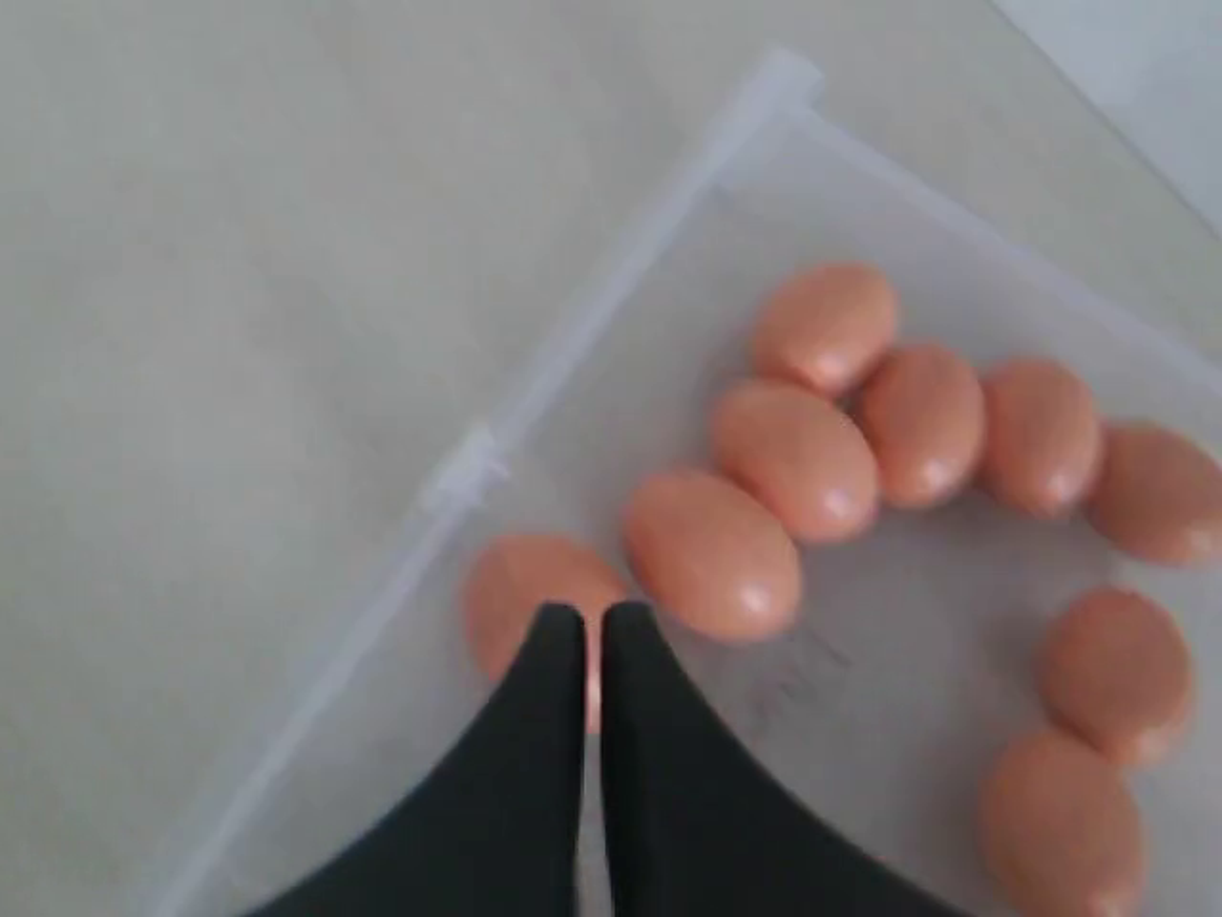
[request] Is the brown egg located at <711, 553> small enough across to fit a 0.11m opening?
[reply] Yes.
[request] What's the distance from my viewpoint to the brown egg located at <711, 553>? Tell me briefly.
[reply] The brown egg located at <711, 553> sits 0.257m from the camera.
